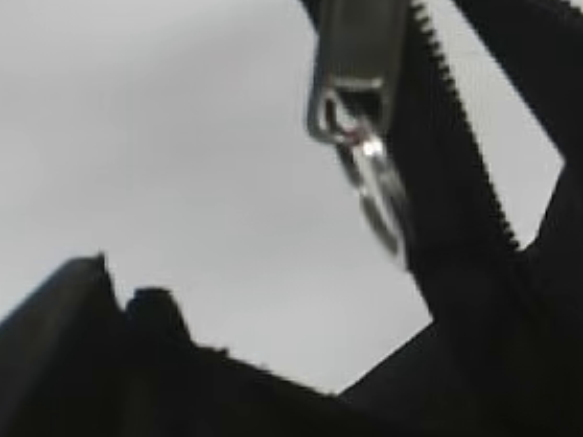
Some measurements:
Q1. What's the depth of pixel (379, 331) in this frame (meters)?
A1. 0.314 m

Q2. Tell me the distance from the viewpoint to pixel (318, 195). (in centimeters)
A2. 33.3 cm

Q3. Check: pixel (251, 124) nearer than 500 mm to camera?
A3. yep

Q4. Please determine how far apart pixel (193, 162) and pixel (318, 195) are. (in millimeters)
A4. 44 mm

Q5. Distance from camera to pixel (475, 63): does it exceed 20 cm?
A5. yep

